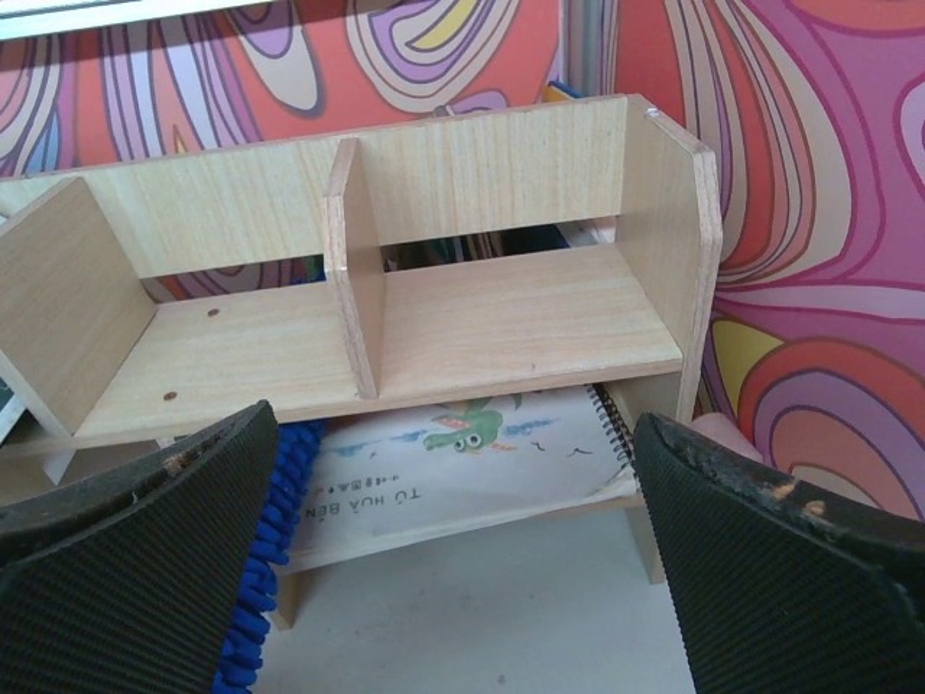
L/R of the spiral sketchbook @ [435, 470] w.r.t. gripper ... Left
the low pale plywood bookshelf @ [110, 367] offset from the jaw tips along pointing direction ... 15.2 centimeters
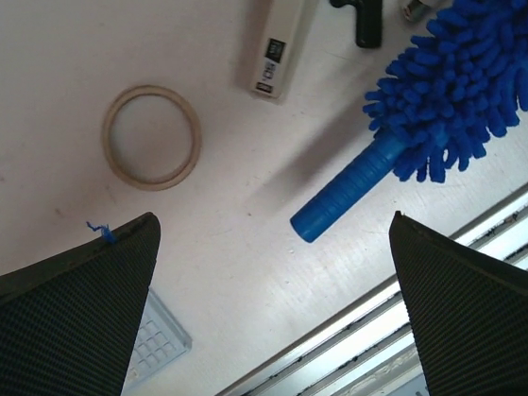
L/R of the blue fluff @ [505, 43] w.r.t. gripper ... Right
the blue fluff @ [505, 43] offset from the jaw tips along pointing direction ... 12.0 centimeters
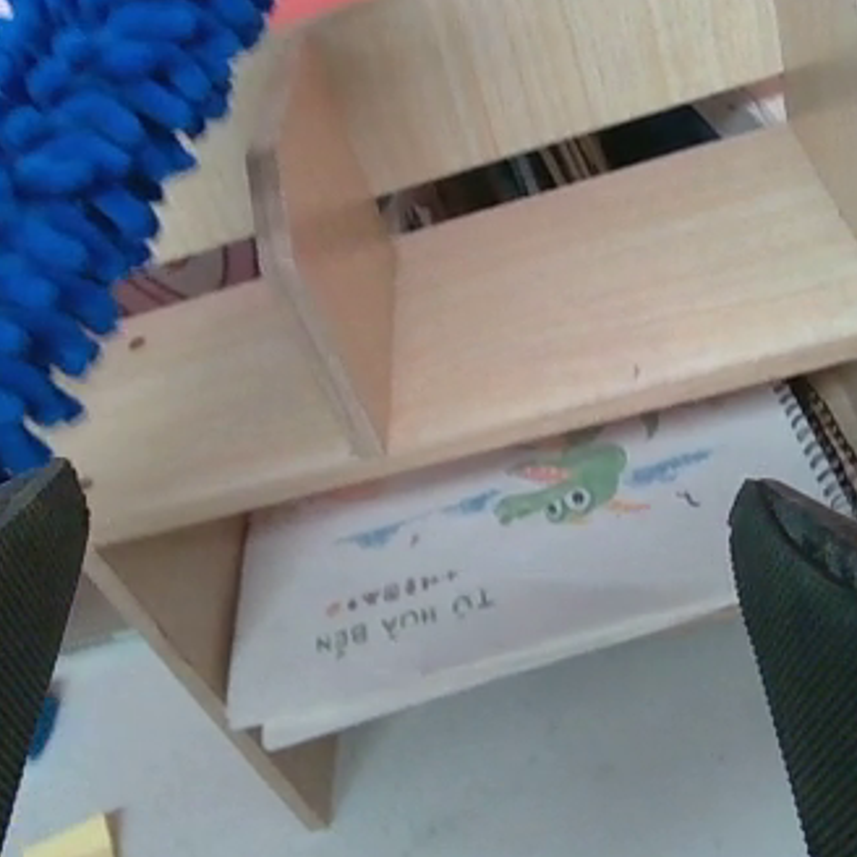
the spiral notebook @ [406, 591] offset from the jaw tips along pointing direction ... 14.4 centimeters
